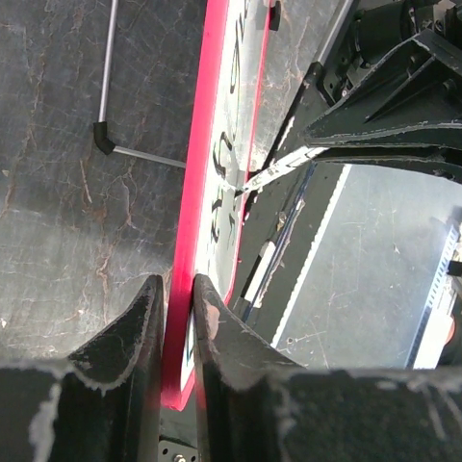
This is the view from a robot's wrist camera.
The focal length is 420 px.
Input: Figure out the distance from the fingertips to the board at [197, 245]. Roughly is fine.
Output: 1 inch
